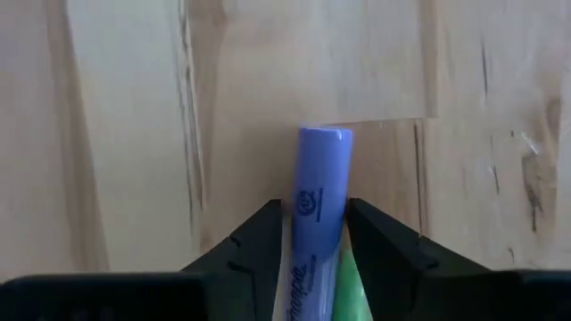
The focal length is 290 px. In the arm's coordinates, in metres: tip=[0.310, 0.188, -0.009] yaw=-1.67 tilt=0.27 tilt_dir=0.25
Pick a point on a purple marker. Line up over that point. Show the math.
Purple marker: pixel (316, 192)
Where the gripper would land: (319, 210)
Offset right in the picture ≈ -0.001 m
Offset up in the picture ≈ 0.011 m
Picture right, in the arm's axes = (cos(yaw), sin(yaw)) = (cos(-1.67), sin(-1.67)) = (-0.099, -0.995)
Picture up, in the arm's axes = (-sin(yaw), cos(yaw)) = (0.995, -0.099)
Move = offset right × picture right + offset up × picture up = -0.001 × (-0.099, -0.995) + 0.011 × (0.995, -0.099) = (0.011, 0.000) m
Goal = tip + move = (0.310, 0.188) + (0.011, 0.000) = (0.321, 0.188) m
Length of the move = √(0.011² + 0.000²) = 0.011 m
Lined up before the move (within 0.02 m)? 0.011 < 0.02, so yes
